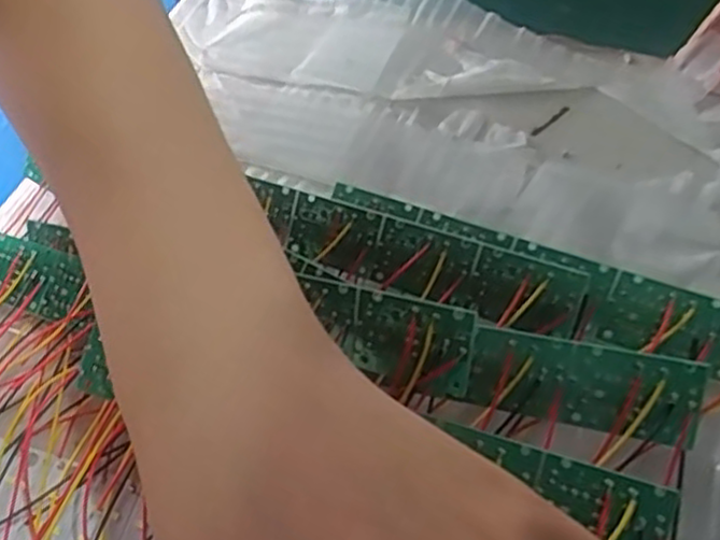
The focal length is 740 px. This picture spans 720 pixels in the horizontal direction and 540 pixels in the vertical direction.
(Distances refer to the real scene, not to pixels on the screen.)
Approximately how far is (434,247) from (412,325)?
5.7cm

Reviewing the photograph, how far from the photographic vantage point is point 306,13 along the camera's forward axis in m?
0.392

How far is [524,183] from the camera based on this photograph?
0.324 metres

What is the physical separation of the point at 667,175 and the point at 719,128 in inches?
1.30

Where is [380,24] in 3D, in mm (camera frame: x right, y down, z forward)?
(6, -125, 387)

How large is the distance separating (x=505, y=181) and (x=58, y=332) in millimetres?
191

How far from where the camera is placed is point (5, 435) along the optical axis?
23.6 cm

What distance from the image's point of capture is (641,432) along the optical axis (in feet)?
0.782

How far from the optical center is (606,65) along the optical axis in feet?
1.243

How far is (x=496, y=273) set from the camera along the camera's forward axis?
0.873ft

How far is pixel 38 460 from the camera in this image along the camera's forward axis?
23.2 centimetres

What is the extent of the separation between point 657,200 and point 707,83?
0.073 metres

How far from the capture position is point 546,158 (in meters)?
0.336

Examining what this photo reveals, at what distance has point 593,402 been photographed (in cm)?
24.1

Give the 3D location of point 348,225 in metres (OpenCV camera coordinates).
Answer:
(-0.007, -0.016, 0.281)

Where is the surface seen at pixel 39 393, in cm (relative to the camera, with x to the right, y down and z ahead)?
(-11.4, 4.4, 24.2)
